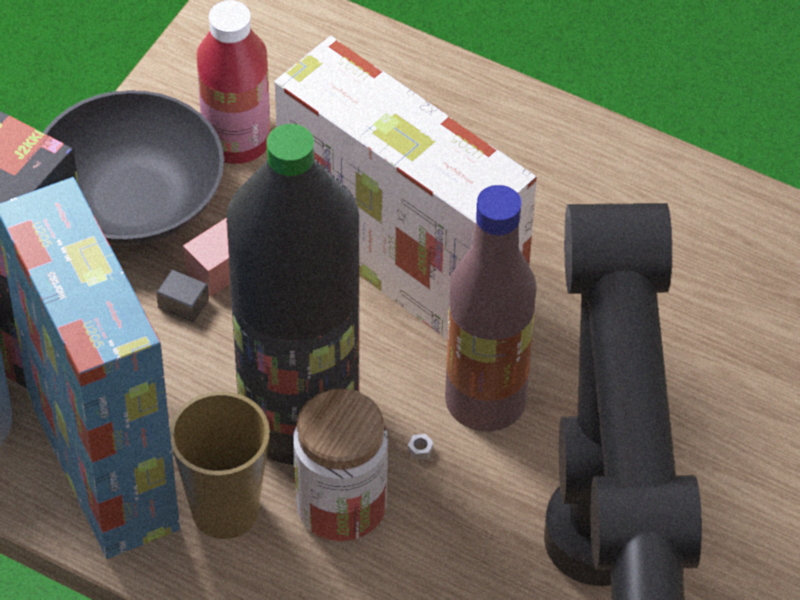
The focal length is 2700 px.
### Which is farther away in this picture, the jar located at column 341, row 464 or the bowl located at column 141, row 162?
For the jar located at column 341, row 464 versus the bowl located at column 141, row 162, the deeper object is the bowl.

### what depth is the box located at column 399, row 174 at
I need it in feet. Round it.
The box located at column 399, row 174 has a depth from the camera of 6 feet.

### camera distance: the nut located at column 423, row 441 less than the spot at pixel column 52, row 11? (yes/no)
Yes.

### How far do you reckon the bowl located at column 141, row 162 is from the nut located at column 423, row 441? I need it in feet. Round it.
distance from the bowl located at column 141, row 162 to the nut located at column 423, row 441 is roughly 1 foot

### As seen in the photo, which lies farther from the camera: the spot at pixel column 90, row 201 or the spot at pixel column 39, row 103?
Ranking the spot at pixel column 90, row 201 and the spot at pixel column 39, row 103 by depth, the farther comes out as the spot at pixel column 39, row 103.

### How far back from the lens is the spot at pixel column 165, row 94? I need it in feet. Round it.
The spot at pixel column 165, row 94 has a depth from the camera of 7 feet.

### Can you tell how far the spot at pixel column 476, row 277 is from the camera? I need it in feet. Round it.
The z-distance from the camera to the spot at pixel column 476, row 277 is 6 feet.

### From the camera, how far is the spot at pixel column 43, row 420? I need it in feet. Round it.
The estimated depth of the spot at pixel column 43, row 420 from the camera is 6 feet.

